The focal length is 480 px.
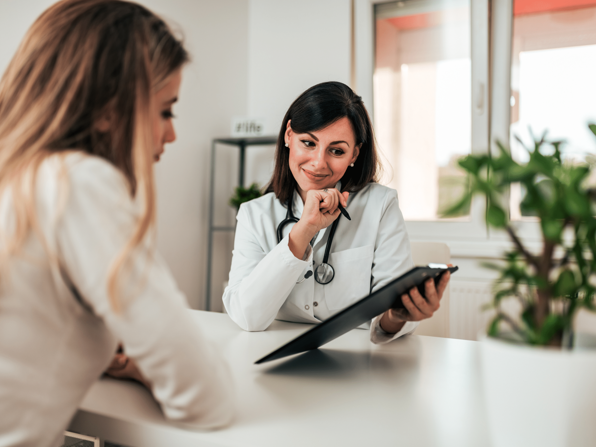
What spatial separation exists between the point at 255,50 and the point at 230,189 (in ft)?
3.36

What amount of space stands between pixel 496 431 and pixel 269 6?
11.3 feet

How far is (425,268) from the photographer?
76 cm

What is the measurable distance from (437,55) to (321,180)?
6.29 feet

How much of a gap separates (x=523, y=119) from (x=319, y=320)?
2.12 metres

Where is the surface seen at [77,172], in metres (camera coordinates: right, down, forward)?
(-0.23, -0.05, 0.49)

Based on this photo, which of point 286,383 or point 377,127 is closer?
point 286,383

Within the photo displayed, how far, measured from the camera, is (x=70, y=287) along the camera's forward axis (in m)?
0.52

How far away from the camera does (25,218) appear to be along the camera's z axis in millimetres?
484

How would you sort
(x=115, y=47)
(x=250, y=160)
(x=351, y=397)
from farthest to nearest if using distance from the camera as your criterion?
(x=250, y=160), (x=351, y=397), (x=115, y=47)

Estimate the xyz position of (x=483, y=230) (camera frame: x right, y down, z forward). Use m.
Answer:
(1.08, 0.04, 2.82)

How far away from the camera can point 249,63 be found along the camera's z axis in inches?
137

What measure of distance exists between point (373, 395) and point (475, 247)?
7.23ft

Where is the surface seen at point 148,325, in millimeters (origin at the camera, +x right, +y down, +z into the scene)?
(-152, 104, 492)

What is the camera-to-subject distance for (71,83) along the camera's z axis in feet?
1.84

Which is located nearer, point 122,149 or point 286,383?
point 122,149

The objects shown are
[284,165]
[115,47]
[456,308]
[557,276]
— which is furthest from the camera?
[456,308]

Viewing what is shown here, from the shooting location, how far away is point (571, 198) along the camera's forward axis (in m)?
0.43

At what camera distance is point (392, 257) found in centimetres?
138

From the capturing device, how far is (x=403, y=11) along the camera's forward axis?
3.06 meters

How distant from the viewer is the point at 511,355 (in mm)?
439

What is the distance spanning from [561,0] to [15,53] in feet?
9.62
